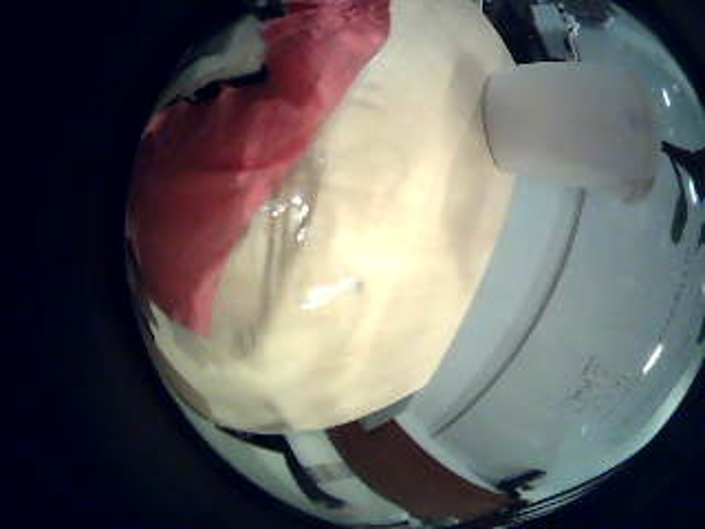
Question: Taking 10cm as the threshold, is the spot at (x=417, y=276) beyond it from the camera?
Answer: yes

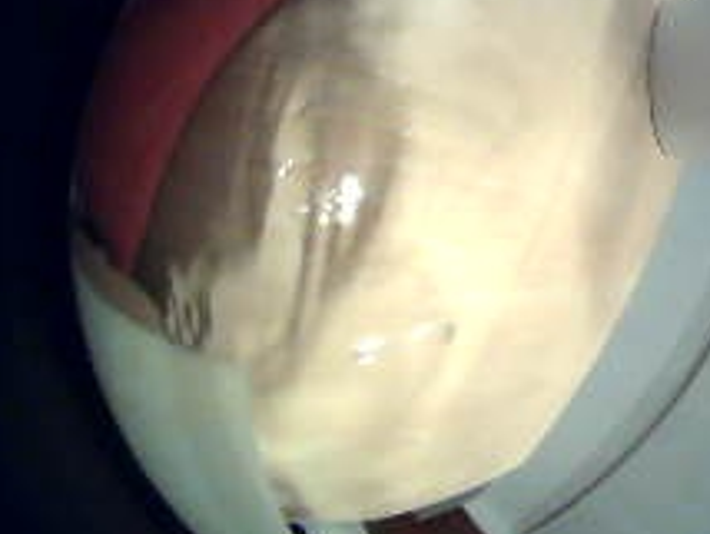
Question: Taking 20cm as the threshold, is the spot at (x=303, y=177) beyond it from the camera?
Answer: no

